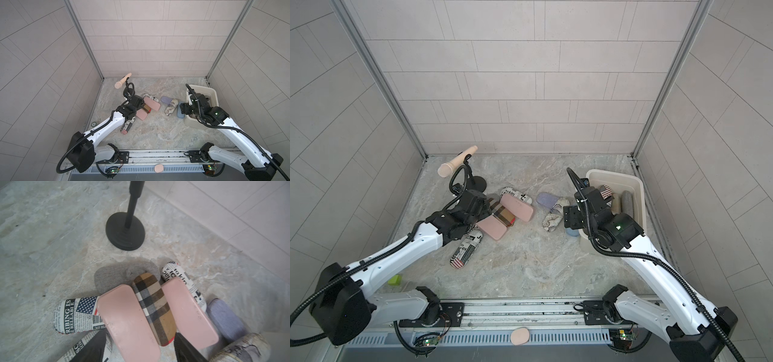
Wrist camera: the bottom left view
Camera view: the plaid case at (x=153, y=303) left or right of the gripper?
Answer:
Right.
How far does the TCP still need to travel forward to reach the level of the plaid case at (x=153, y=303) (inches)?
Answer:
3.9 in.
